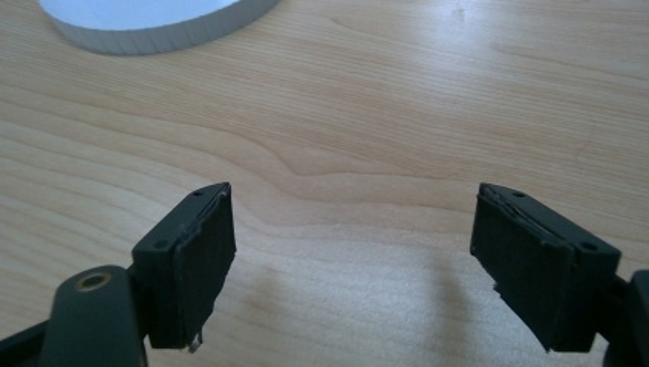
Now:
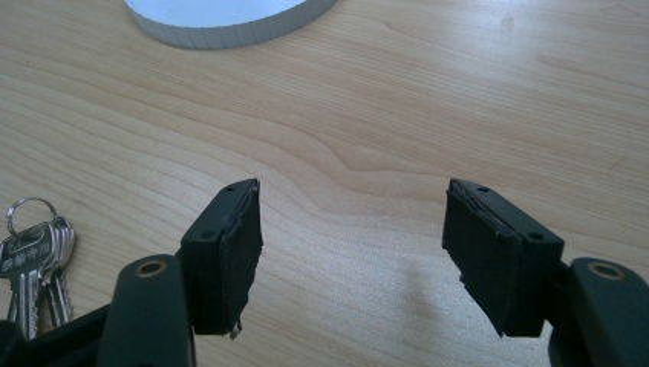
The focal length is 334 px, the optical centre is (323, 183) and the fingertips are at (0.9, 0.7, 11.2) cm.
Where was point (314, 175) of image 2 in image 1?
[255, 183]
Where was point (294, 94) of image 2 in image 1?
[233, 96]
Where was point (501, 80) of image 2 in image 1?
[456, 70]
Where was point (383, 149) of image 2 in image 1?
[332, 149]
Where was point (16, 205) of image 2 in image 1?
out of view
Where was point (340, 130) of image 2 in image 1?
[284, 132]
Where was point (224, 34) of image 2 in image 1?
[154, 36]
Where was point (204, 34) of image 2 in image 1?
[131, 37]
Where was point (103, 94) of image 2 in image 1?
[13, 108]
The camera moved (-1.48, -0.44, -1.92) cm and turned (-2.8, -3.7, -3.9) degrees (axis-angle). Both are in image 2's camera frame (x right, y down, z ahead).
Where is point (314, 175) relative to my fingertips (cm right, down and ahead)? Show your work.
Same point in image 1: (255, 183)
Lens distortion: small
With the camera's turn undone = (255, 183) rotated by (2.8, 3.7, 3.9) degrees = (278, 163)
Parallax in x = 278 - 314 = -36 px
Pixels from centre = 278 - 323 = -45 px
Depth = (focal length · move right - pixels from centre · move ahead) / parallax = (334 · (-1.48) - (-45) · (-1.92)) / (-36) = (-494.32 - 86.4) / (-36) = -580.72 / (-36) = 16.1 cm
Right of the camera = (x - centre x) · depth / focal length = (314 - 323) · 16.1 / 334 = -0.4 cm
Down from the camera = (y - centre y) · depth / focal length = (175 - 183) · 16.1 / 334 = -0.4 cm
From the fingertips = (right, down, depth) - fingertips = (-0.4, -0.4, 16.1) - (0.9, 0.7, 11.2) = (-1.3, -1.1, 4.9) cm
Between the fingers? no
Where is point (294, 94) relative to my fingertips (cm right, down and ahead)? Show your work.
Same point in image 1: (233, 96)
Lens distortion: small
With the camera's turn undone = (233, 96) rotated by (2.8, 3.7, 3.9) degrees = (261, 75)
Parallax in x = 261 - 294 = -33 px
Pixels from centre = 261 - 323 = -62 px
Depth = (focal length · move right - pixels from centre · move ahead) / parallax = (334 · (-1.48) - (-62) · (-1.92)) / (-33) = (-494.32 - 119.04) / (-33) = -613.36 / (-33) = 18.6 cm
Right of the camera = (x - centre x) · depth / focal length = (294 - 323) · 18.6 / 334 = -1.6 cm
Down from the camera = (y - centre y) · depth / focal length = (94 - 183) · 18.6 / 334 = -5.0 cm
From the fingertips = (right, down, depth) - fingertips = (-1.6, -5.0, 18.6) - (0.9, 0.7, 11.2) = (-2.5, -5.7, 7.4) cm
Between the fingers? no
